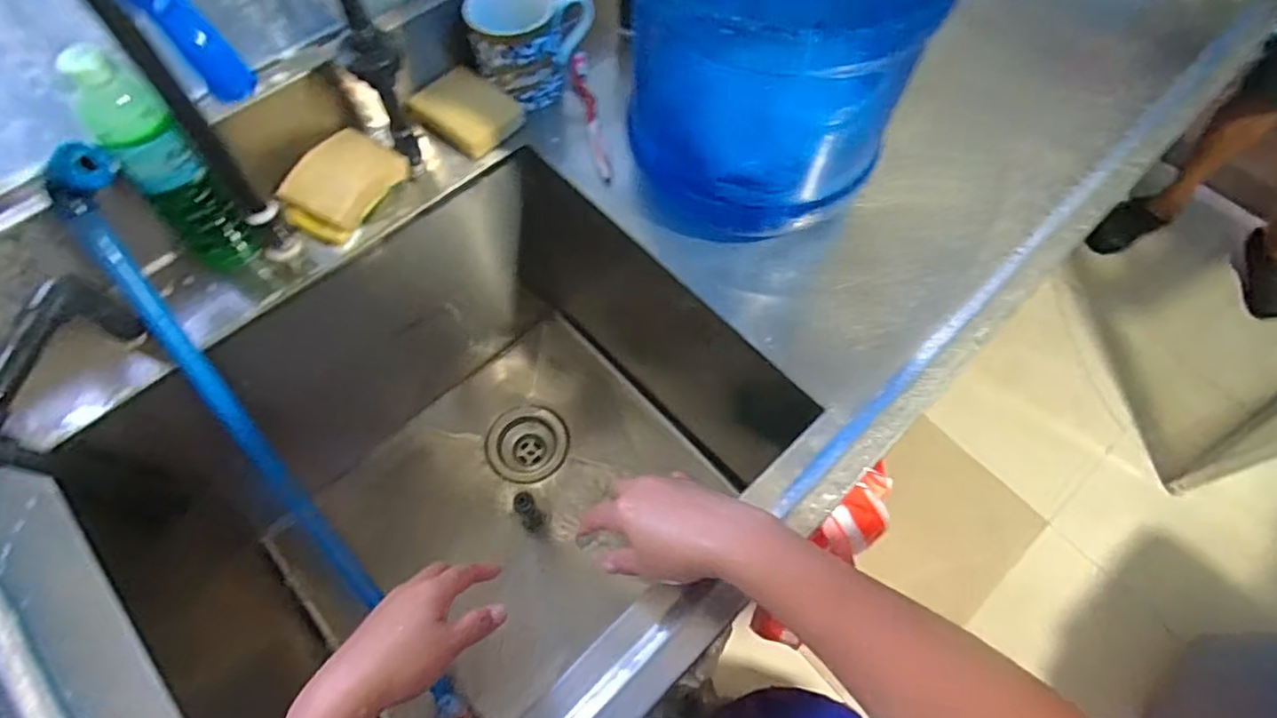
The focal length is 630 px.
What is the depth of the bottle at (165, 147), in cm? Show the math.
Edges: (68, 46), (243, 267)
Actual span parallel to the image plane ≈ 23.6 cm
Span in pixels = √((243 - 68)² + (267 - 46)²) = 282 px
Depth = focal length × actual span / span in pixels = 630 × 23.6 / 282 = 52.7 cm
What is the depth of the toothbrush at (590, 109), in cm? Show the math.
Edges: (575, 52), (605, 184)
Actual span parallel to the image plane ≈ 15.0 cm
Span in pixels = √((605 - 575)² + (184 - 52)²) = 135 px
Depth = focal length × actual span / span in pixels = 630 × 15.0 / 135 = 70.0 cm
